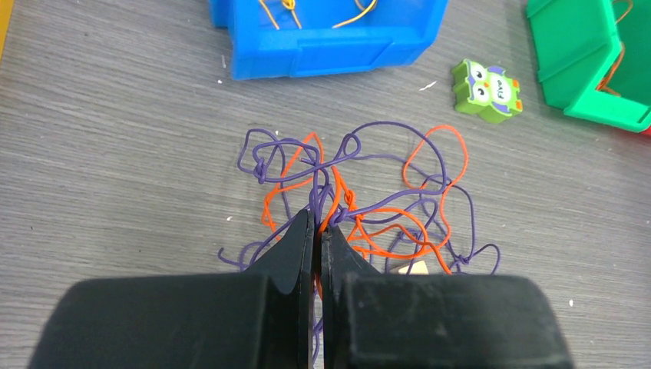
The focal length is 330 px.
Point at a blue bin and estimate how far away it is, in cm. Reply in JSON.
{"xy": [387, 38], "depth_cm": 23.7}
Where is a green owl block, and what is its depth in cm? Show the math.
Location: (484, 90)
Opposite edges: (481, 116), (493, 66)
Apparent size = √((493 - 481)² + (116 - 66)²) = 51 px
Real size ≈ 5.2 cm
Distance from the camera = focal length × real size / apparent size = 330 × 5.2 / 51 = 33.6 cm
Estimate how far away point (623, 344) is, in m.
0.31
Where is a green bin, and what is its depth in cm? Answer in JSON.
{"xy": [579, 36], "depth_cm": 33.5}
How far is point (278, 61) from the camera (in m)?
0.21
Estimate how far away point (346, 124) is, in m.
0.27
